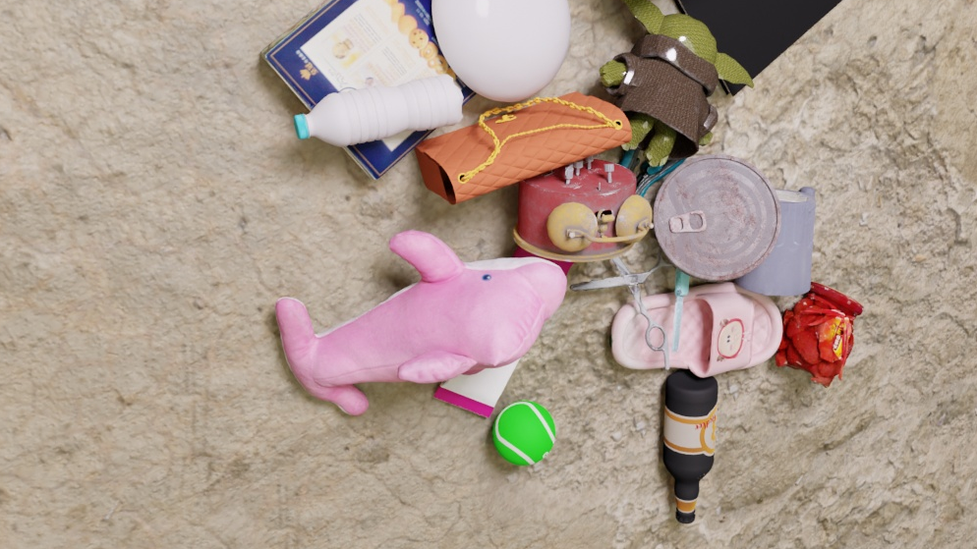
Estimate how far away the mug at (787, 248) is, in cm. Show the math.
Edge pixels: (776, 189), (776, 296)
Physical span: about 12.1 cm
Span in the image = 296 - 189 = 107 px
Focal length: about 900 px
Distance from the camera = focal length * physical span / span in the image = 900 * 12.1 / 107 = 101.8 cm
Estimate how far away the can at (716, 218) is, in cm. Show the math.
Edge pixels: (653, 218), (780, 218)
Physical span: about 13.3 cm
Span in the image = 780 - 653 = 127 px
Distance from the camera = focal length * physical span / span in the image = 900 * 13.3 / 127 = 94.3 cm
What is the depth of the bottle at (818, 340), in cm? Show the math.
Edge pixels: (847, 296), (813, 381)
Physical span: about 10.8 cm
Span in the image = sqrt((847 - 813)^2 + (381 - 296)^2) = 92 px
Distance from the camera = focal length * physical span / span in the image = 900 * 10.8 / 92 = 105.7 cm
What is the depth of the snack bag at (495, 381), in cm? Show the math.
Edge pixels: (505, 258), (468, 411)
Physical span: about 16.1 cm
Span in the image = sqrt((505 - 468)^2 + (411 - 258)^2) = 157 px
Distance from the camera = focal length * physical span / span in the image = 900 * 16.1 / 157 = 92.3 cm
